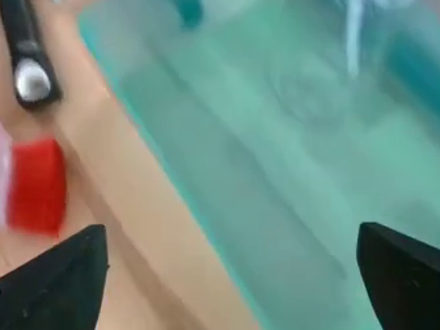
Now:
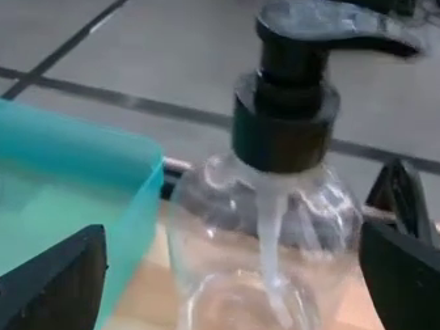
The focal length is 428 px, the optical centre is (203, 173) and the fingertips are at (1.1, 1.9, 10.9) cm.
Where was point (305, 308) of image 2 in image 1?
out of view
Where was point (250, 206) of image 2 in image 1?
out of view
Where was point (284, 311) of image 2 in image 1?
out of view
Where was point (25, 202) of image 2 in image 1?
[379, 120]
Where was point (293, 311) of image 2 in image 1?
out of view
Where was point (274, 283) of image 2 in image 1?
out of view
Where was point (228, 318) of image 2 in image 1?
out of view
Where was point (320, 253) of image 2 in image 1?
out of view
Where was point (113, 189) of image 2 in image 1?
out of view
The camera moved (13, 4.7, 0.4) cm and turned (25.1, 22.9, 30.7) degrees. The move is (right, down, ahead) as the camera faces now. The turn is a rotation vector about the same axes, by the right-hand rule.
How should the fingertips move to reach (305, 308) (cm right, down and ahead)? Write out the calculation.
In image 1: out of view, so can't triangulate
Estimated depth ~ 16.3 cm
Right of the camera = (x - centre x) * depth / focal length = (305 - 203) * 16.3 / 428 = 3.9 cm
Down from the camera = (y - centre y) * depth / focal length = (308 - 173) * 16.3 / 428 = 5.1 cm
From the fingertips = (right, down, depth) - fingertips = (3.9, 5.1, 16.3) - (1.1, 1.9, 10.9) = (2.8, 3.2, 5.4) cm
Would the fingertips close on that exact spot? no
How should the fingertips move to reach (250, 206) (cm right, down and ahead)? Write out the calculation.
In image 1: out of view, so can't triangulate
Estimated depth ~ 14.3 cm
Right of the camera = (x - centre x) * depth / focal length = (250 - 203) * 14.3 / 428 = 1.6 cm
Down from the camera = (y - centre y) * depth / focal length = (206 - 173) * 14.3 / 428 = 1.1 cm
From the fingertips = (right, down, depth) - fingertips = (1.6, 1.1, 14.3) - (1.1, 1.9, 10.9) = (0.5, -0.8, 3.4) cm
Would the fingertips close on that exact spot? no
